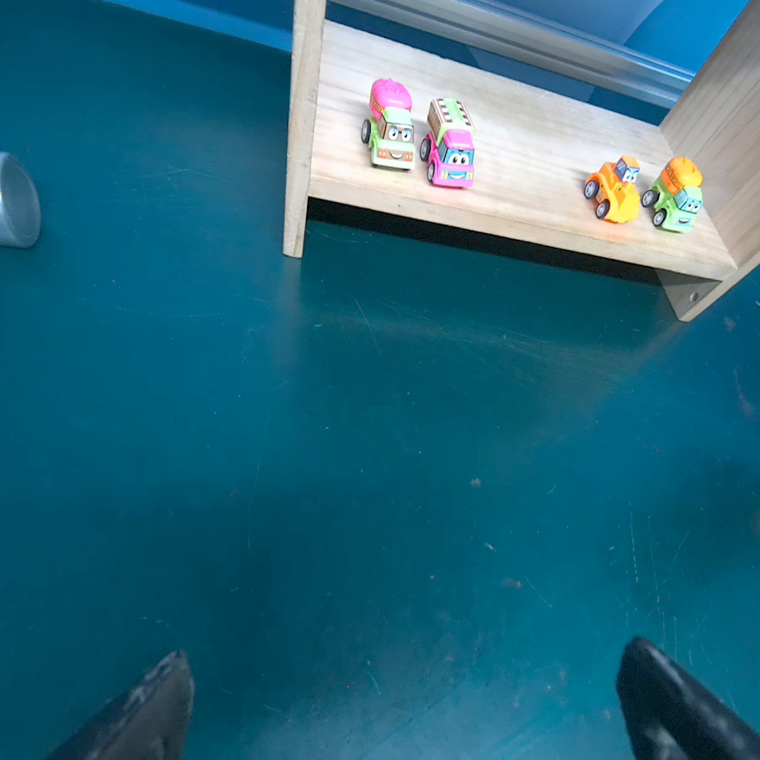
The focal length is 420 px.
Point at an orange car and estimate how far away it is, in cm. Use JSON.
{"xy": [611, 185], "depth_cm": 32.8}
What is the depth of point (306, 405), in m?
0.26
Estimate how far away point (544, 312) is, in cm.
36.7
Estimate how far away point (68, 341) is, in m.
0.24
